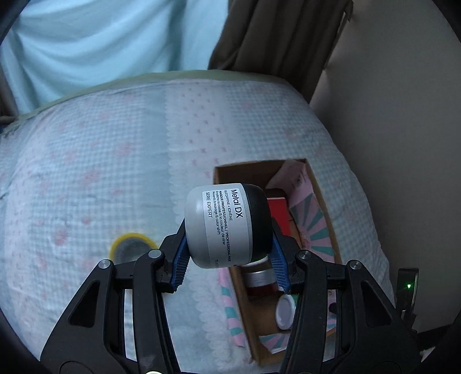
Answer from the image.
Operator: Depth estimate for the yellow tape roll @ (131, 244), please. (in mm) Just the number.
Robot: 267
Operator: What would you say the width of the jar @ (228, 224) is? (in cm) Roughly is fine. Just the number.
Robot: 5
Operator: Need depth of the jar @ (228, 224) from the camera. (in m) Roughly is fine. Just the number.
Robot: 0.09
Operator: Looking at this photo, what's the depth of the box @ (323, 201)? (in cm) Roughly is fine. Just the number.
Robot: 27
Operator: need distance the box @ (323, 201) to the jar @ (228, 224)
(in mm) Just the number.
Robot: 236
